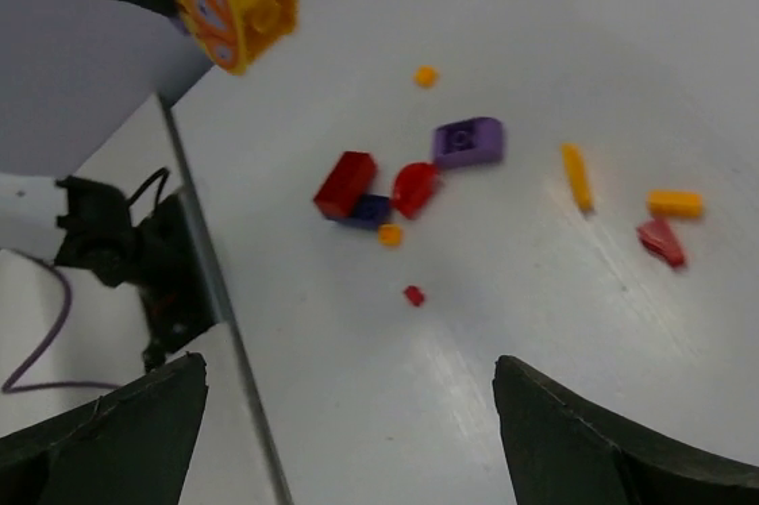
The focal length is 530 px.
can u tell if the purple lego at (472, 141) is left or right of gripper right
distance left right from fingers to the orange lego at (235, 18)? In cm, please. left: 4.3 cm
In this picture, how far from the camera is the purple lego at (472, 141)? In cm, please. 44.8 cm
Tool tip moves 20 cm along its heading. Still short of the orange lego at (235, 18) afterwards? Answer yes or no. no
